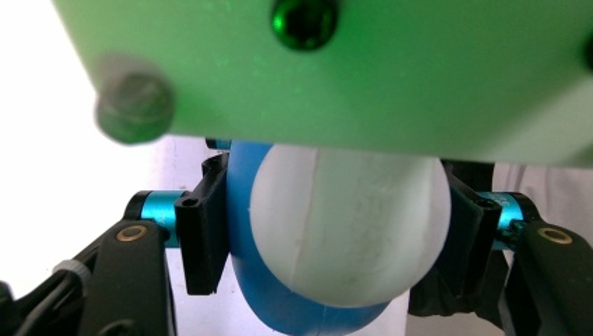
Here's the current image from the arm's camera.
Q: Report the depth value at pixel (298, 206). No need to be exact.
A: ~6 cm.
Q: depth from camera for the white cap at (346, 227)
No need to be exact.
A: ~6 cm.
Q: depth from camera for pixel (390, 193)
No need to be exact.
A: ~6 cm.
